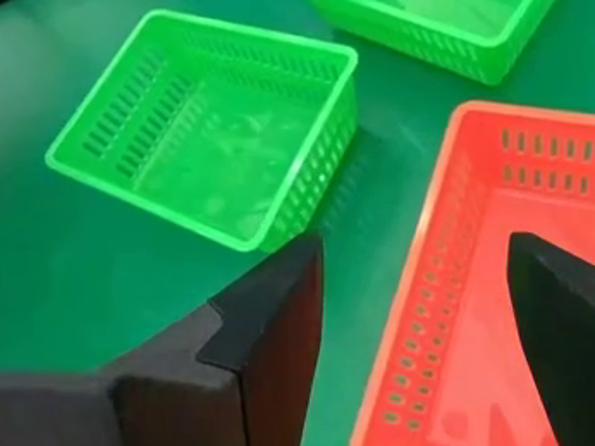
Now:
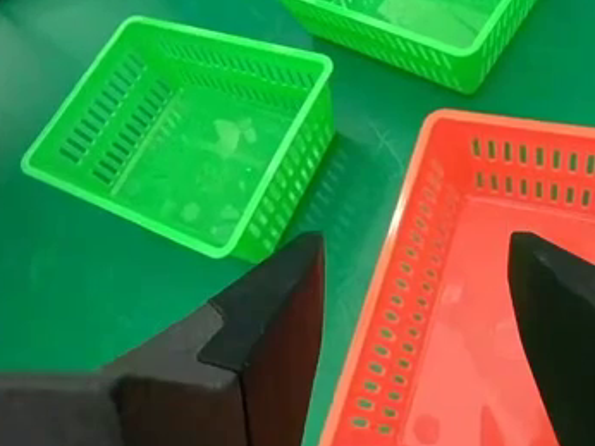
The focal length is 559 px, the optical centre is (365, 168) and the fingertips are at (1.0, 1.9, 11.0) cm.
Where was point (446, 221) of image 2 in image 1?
[473, 215]
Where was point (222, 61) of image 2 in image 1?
[244, 54]
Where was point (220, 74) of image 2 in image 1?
[242, 68]
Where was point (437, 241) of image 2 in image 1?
[465, 235]
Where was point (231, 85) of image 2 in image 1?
[252, 78]
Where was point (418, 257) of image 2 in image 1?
[447, 250]
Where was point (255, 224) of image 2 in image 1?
[281, 218]
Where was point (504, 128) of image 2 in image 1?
[534, 119]
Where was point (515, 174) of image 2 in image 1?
[544, 167]
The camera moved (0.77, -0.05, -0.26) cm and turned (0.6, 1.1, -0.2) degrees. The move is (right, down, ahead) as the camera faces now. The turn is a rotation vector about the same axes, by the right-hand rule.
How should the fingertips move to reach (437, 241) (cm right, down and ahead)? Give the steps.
In image 1: (465, 235)
Lens distortion: small
With the camera's turn undone = (465, 235) rotated by (-0.6, -1.1, 0.2) degrees = (454, 241)
Disparity in x = 454 − 437 = 17 px
Pixels from centre = 454 − 365 = 89 px
Depth = (focal length × move right − pixels from centre × move ahead) ÷ disparity = (559 × 0.77 − 89 × (-0.26)) ÷ 17 = (430.43 − (-23.14)) ÷ 17 = 453.57 ÷ 17 = 26.7 cm
Right of the camera = (x − centre x) × depth ÷ focal length = (437 − 365) × 26.7 ÷ 559 = 3.4 cm
Down from the camera = (y − centre y) × depth ÷ focal length = (241 − 168) × 26.7 ÷ 559 = 3.5 cm
Offset = (right, down, depth) − fingertips = (3.4, 3.5, 26.7) − (1.0, 1.9, 11.0) = (2.4, 1.6, 15.7) cm
If I closed now, would that point be between the fingertips? no
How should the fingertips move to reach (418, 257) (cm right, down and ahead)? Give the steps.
In image 1: (447, 250)
Lens distortion: small
With the camera's turn undone = (447, 250) rotated by (-0.6, -1.1, 0.2) degrees = (436, 256)
Disparity in x = 436 − 418 = 18 px
Pixels from centre = 436 − 365 = 71 px
Depth = (focal length × move right − pixels from centre × move ahead) ÷ disparity = (559 × 0.77 − 71 × (-0.26)) ÷ 18 = (430.43 − (-18.46)) ÷ 18 = 448.89 ÷ 18 = 24.9 cm
Right of the camera = (x − centre x) × depth ÷ focal length = (418 − 365) × 24.9 ÷ 559 = 2.4 cm
Down from the camera = (y − centre y) × depth ÷ focal length = (257 − 168) × 24.9 ÷ 559 = 4.0 cm
Offset = (right, down, depth) − fingertips = (2.4, 4.0, 24.9) − (1.0, 1.9, 11.0) = (1.4, 2.1, 13.9) cm
If I closed now, would that point be between the fingertips? no
